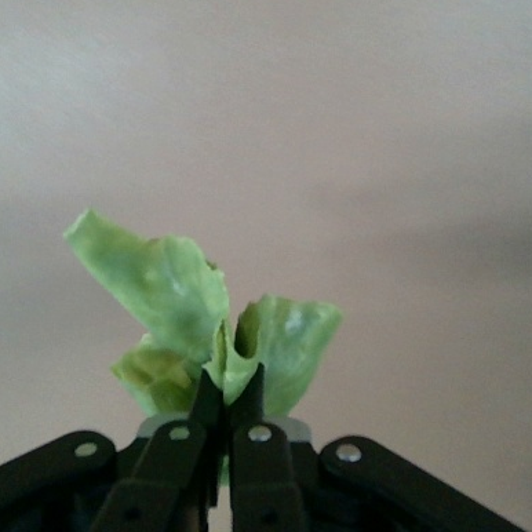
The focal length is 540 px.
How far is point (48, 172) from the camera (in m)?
0.391
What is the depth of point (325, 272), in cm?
39.4
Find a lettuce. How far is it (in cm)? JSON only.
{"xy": [161, 280], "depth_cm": 16.9}
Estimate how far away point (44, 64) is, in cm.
37.5
